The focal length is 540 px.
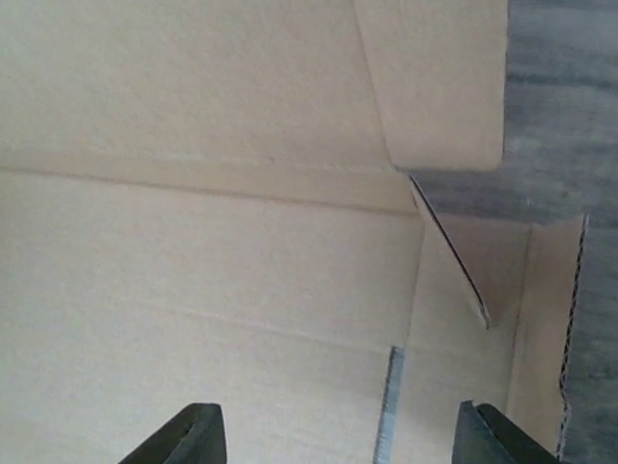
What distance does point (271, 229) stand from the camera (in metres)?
0.178

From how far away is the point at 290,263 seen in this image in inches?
6.86

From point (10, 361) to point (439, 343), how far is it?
0.164 m

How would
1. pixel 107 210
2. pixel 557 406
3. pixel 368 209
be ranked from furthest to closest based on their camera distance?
pixel 107 210 → pixel 368 209 → pixel 557 406

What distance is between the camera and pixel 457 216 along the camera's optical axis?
15.7 centimetres

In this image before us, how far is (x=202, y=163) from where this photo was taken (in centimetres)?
16.1

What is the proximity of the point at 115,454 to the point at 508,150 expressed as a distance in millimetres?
164

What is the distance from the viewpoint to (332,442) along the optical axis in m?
0.161

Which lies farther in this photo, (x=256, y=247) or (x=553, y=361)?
(x=256, y=247)

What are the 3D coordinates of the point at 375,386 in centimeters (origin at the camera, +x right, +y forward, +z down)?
(2.0, 15.9, 4.6)

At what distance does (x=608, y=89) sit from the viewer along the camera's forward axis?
147 millimetres

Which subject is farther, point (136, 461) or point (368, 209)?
point (368, 209)

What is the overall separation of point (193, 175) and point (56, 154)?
0.052 meters

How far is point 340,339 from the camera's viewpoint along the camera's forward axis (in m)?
0.165

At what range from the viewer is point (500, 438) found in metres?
0.077

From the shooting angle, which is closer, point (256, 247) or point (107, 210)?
point (256, 247)

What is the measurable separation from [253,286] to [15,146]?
0.097 meters

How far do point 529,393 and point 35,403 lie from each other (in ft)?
0.570

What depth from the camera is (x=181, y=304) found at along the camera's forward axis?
18.7 centimetres

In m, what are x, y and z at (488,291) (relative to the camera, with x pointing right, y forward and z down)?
(0.051, 0.151, 0.017)

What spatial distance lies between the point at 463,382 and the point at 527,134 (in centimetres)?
7.3

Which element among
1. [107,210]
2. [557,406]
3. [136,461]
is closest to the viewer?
[136,461]

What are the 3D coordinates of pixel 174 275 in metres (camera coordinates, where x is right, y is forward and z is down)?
(-0.046, 0.189, 0.015)
